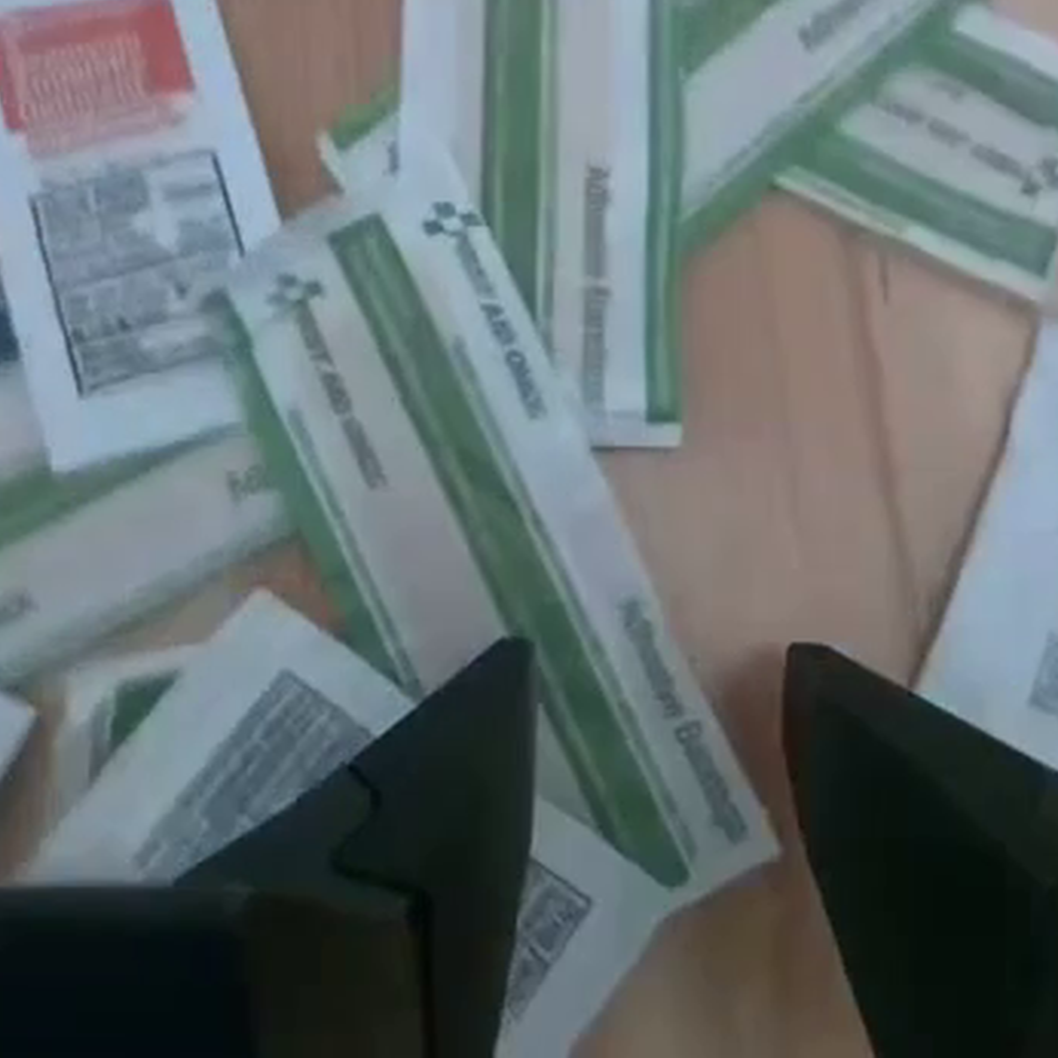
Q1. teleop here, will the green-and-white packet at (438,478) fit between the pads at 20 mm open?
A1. no

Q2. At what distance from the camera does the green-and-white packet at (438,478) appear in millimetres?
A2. It's 113 mm away.

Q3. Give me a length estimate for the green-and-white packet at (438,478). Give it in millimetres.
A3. About 80 mm, I think.

